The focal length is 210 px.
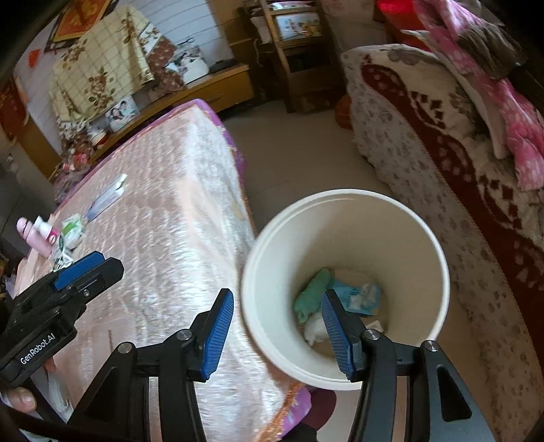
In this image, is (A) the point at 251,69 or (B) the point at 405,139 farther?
(A) the point at 251,69

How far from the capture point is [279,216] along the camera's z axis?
29.8 cm

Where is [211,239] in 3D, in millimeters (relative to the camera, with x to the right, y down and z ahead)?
(-78, -3, 258)

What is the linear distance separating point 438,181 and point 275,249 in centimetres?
40.9

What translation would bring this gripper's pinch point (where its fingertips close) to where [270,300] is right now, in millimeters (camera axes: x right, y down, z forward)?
(-6, 58, 199)

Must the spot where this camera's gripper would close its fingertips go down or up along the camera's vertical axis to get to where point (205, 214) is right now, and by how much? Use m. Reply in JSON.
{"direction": "up", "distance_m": 0.074}

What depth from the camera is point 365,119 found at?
600 mm

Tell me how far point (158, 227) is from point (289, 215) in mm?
180

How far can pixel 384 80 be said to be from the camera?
356 millimetres

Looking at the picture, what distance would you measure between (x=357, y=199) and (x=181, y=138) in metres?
0.36

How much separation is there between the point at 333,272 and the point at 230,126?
1.31 m

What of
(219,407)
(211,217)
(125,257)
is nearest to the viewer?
(219,407)

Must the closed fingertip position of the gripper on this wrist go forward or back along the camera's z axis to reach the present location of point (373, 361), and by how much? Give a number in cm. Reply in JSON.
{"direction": "back", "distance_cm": 7.2}

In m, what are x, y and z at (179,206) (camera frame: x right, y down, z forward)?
(-0.119, -0.045, 0.243)

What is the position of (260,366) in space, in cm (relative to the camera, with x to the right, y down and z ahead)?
(-1.4, 13.5, 20.0)

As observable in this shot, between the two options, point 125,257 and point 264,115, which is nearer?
point 125,257

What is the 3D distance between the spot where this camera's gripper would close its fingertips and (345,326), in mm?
58

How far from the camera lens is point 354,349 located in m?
0.07

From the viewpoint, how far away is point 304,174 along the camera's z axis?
2.830ft

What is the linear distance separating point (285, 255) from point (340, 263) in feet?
0.52

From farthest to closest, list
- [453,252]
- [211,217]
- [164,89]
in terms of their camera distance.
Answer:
[164,89]
[453,252]
[211,217]

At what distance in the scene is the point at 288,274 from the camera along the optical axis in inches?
15.15

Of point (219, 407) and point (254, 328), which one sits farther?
point (254, 328)

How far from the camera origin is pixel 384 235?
30.8cm

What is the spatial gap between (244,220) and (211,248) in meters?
0.27

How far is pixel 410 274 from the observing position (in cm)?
28.5

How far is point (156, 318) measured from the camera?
0.546 ft
